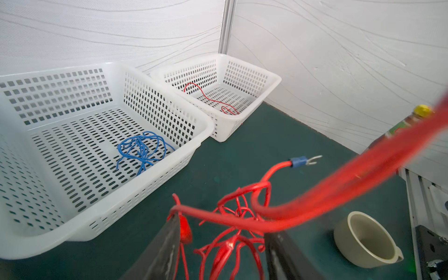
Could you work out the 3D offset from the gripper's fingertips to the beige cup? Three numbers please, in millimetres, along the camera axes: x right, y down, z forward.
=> (200, 96, 130)
